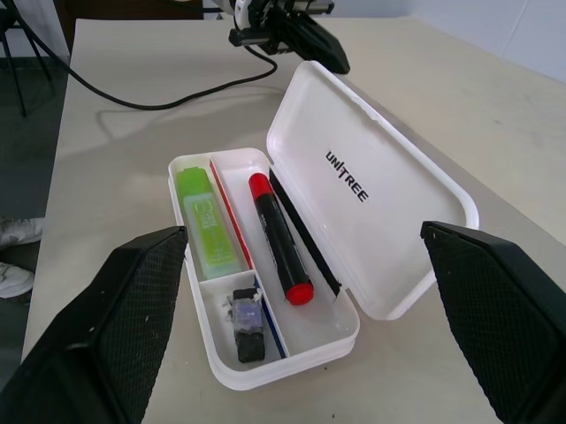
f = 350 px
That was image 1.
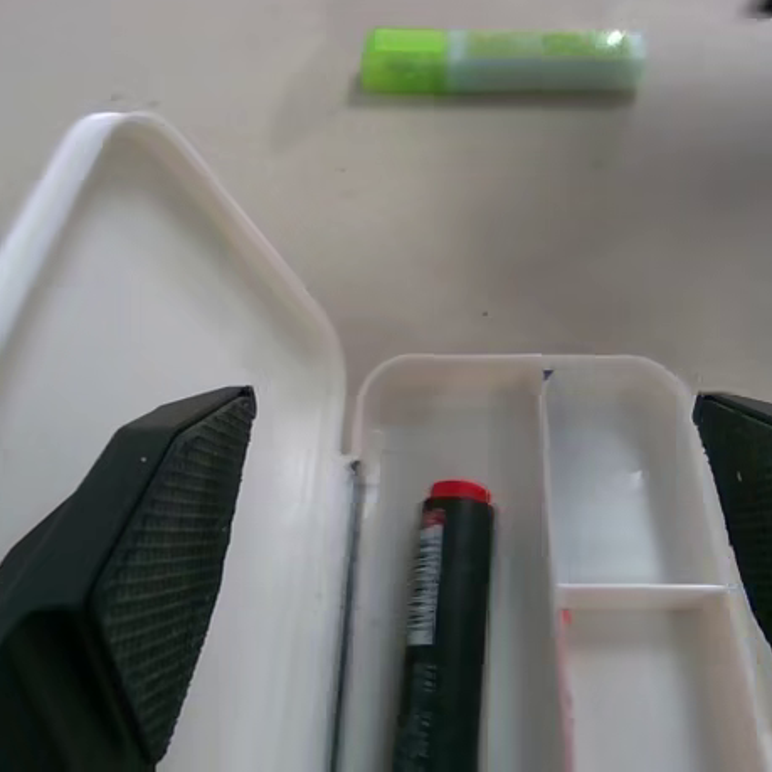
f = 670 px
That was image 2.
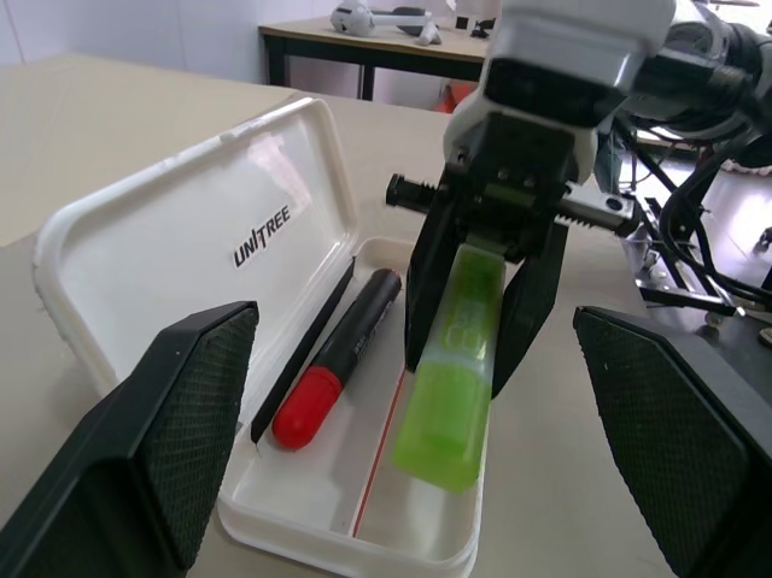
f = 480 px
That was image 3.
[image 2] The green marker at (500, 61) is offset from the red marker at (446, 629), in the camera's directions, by 24 mm to the right, 188 mm up and 119 mm forward.
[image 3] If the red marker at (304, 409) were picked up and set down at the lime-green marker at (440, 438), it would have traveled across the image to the right.
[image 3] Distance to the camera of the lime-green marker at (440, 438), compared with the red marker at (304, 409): closer.
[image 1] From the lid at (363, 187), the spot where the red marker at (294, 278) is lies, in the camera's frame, 44 mm to the left, 57 mm down and 5 mm back.
